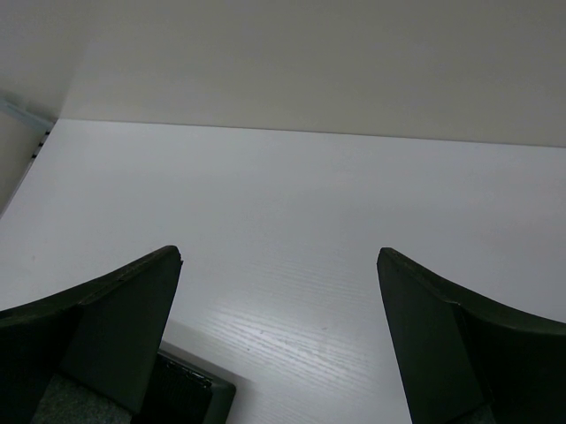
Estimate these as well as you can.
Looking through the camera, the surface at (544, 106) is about 0.306 meters away.
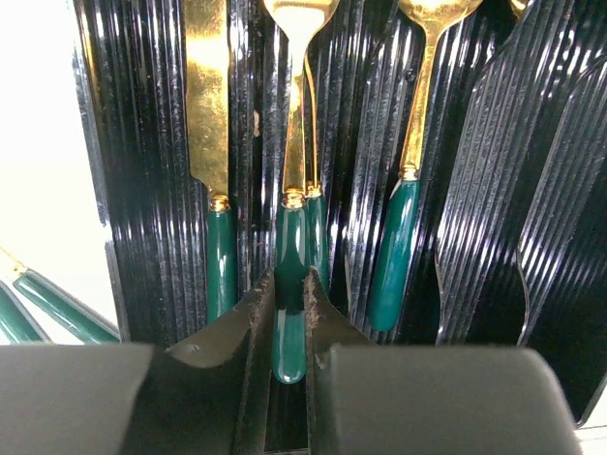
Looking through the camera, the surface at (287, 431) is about 0.178 meters away.
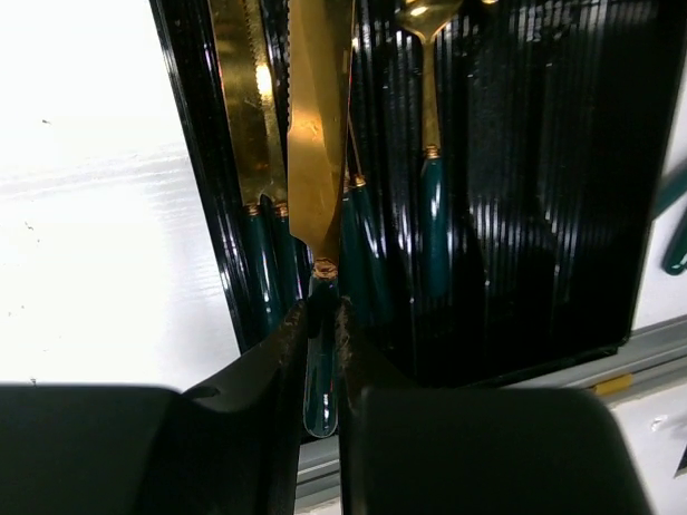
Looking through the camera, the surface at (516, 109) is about 0.227 meters away.
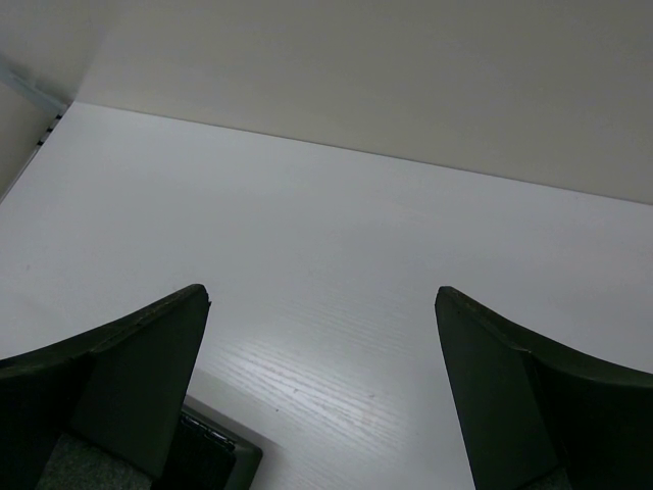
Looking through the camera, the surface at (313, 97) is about 0.402 meters away.
